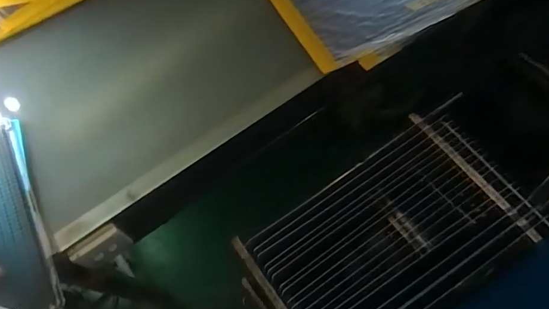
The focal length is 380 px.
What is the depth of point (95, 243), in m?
0.650
